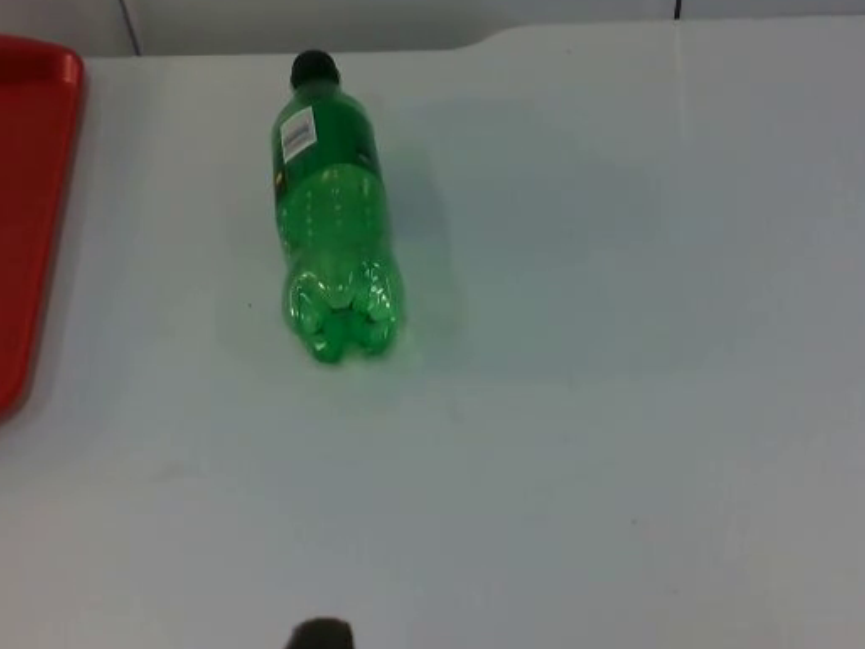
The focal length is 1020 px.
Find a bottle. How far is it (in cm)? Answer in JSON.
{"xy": [344, 287], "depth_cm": 50.7}
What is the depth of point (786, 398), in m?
0.50
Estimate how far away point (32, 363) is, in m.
0.56
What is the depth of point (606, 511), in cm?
46.3
